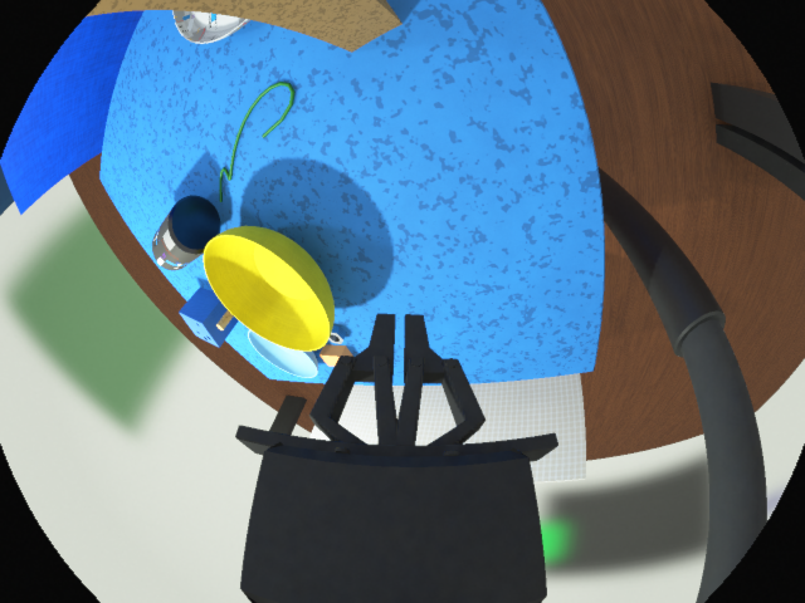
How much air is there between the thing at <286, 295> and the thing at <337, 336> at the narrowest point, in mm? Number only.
34
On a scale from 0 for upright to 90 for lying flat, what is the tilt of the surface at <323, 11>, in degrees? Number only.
11
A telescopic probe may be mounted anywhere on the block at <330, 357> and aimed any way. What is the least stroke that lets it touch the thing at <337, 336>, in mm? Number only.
23
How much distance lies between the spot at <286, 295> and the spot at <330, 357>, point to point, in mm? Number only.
122
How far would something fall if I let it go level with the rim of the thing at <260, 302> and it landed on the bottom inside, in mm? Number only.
54
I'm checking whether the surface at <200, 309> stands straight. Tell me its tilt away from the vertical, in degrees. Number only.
0
